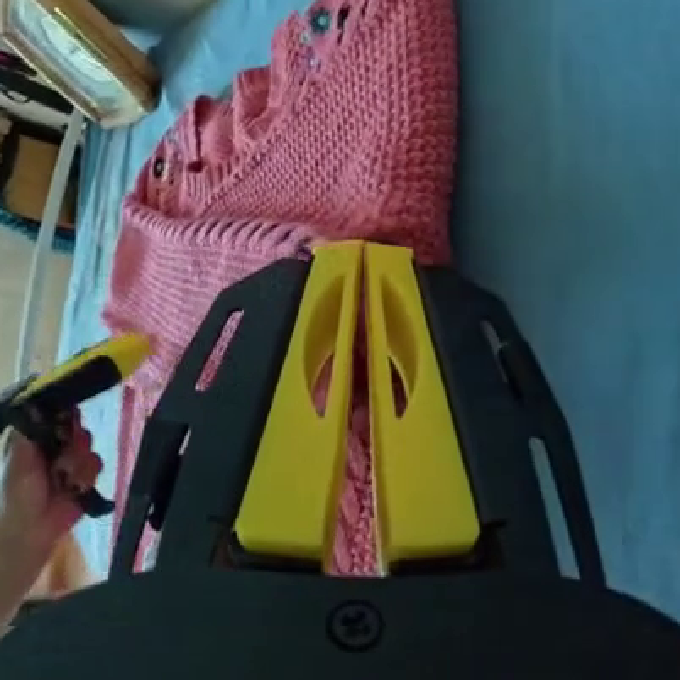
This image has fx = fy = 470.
Tell me the distance from the viewpoint to the spot at (638, 154). Give it in metres.
0.190 m.
Which is nearer to the camera, would you say: the spot at (291, 21) or the spot at (83, 298)?
The spot at (291, 21).
Depth estimate for the spot at (296, 53), please. Give it in metres.
0.390 m.
What's the depth of the spot at (93, 153) in this frame? Give it in metres.
1.117 m.
